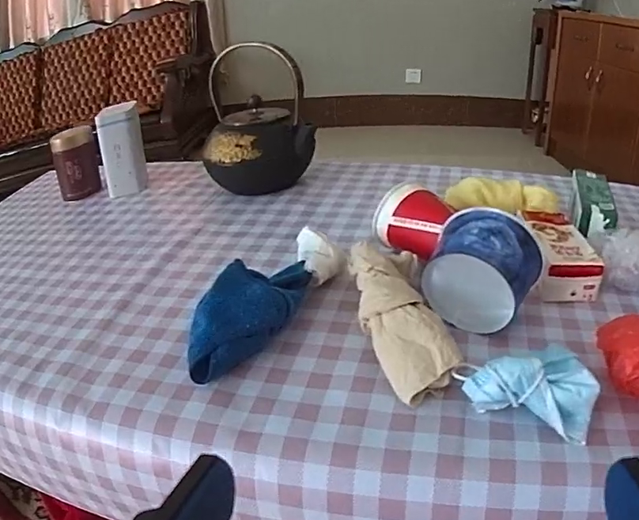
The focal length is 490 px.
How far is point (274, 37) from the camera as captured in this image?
8.336 ft

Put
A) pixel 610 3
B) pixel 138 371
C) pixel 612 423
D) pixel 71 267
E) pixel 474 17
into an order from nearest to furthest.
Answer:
1. pixel 612 423
2. pixel 138 371
3. pixel 71 267
4. pixel 610 3
5. pixel 474 17

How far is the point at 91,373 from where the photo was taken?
0.334 metres

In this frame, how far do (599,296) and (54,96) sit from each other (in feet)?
9.686

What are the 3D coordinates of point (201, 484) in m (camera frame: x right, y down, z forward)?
(-0.027, 0.047, 0.094)

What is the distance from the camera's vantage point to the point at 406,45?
2.525 metres

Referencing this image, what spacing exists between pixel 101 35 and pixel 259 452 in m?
2.826

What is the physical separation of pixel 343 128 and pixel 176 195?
2207mm

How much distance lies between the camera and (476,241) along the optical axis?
30.8cm

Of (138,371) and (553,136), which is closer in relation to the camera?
(138,371)

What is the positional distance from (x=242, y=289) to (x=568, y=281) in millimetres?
250

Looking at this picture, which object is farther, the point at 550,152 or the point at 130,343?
the point at 550,152

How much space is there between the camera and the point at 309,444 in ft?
0.849

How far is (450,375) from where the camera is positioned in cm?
27.9

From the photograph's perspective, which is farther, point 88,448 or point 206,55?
point 206,55

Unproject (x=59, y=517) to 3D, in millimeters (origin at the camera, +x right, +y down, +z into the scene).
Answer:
(-373, 322, 522)

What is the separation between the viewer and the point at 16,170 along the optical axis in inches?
84.46

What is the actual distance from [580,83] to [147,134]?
75.72 inches

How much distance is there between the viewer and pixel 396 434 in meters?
0.259

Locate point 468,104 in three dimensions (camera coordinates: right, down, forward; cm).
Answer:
(83.9, -93.9, 266.6)

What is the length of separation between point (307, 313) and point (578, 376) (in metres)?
0.209

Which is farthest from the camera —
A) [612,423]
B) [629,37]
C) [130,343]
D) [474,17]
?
[474,17]

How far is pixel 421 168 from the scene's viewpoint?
2.192ft
